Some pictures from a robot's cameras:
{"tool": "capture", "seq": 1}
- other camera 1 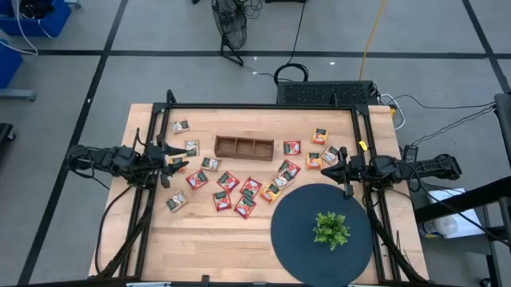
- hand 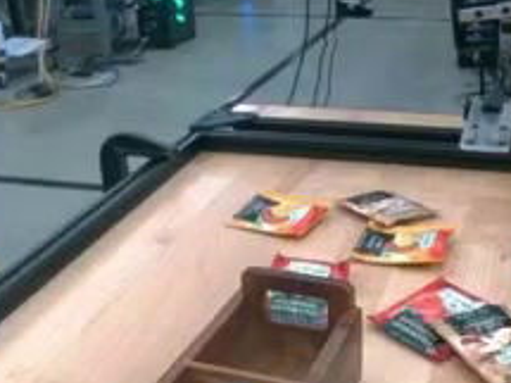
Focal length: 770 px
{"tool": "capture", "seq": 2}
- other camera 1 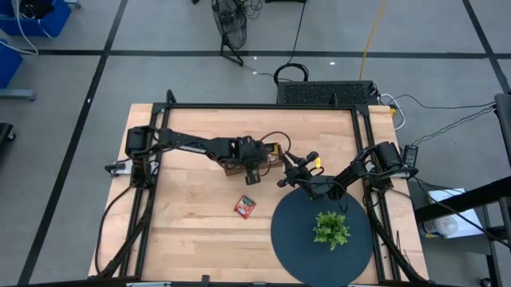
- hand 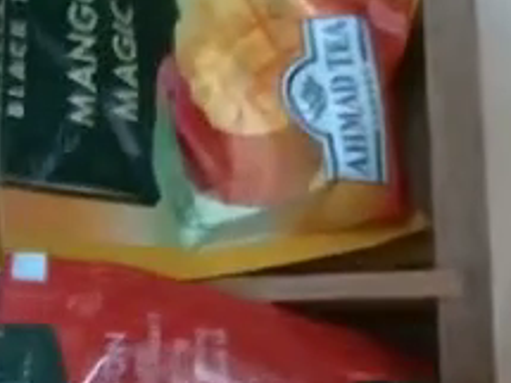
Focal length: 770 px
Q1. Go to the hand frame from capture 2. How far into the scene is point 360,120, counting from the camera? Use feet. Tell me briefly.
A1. Close to 0.4 ft.

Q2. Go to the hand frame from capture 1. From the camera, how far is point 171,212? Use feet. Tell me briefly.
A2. Roughly 2.3 ft.

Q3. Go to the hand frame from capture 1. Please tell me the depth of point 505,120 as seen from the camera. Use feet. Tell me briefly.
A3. 2.7 ft or so.

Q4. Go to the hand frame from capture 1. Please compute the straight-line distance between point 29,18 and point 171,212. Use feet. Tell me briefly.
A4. Estimated: 12.9 ft.

